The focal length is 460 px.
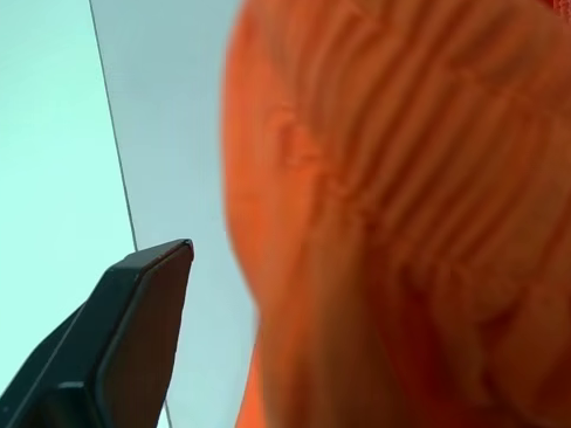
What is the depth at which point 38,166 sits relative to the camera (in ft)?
1.191

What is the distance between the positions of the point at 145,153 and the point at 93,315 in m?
0.253

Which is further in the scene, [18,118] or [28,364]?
[18,118]

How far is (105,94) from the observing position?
1.140 feet

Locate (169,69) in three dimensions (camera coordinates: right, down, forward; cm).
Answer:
(-8.0, -9.9, 32.1)

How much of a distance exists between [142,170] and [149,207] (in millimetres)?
29

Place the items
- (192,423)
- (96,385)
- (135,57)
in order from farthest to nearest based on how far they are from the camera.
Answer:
(135,57)
(192,423)
(96,385)

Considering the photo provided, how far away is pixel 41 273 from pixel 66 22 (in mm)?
215

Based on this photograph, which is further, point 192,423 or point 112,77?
point 112,77

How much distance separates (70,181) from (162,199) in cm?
9.4

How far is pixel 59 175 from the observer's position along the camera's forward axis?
13.69 inches

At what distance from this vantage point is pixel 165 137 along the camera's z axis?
30.5 centimetres

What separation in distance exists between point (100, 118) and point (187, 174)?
10.5 centimetres

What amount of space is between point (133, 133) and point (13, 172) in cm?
13.0

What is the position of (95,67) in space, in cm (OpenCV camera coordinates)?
(-14.6, -11.3, 36.1)

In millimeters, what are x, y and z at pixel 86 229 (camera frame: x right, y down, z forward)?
(-137, 11, 318)

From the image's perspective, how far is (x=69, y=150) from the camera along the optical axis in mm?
350

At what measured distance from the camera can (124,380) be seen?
6.8 cm

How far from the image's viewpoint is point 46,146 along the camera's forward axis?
0.365 meters

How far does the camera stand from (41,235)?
0.339m

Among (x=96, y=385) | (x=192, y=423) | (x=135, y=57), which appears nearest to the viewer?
(x=96, y=385)

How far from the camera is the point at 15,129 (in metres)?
0.390

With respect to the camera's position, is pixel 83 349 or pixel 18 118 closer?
pixel 83 349
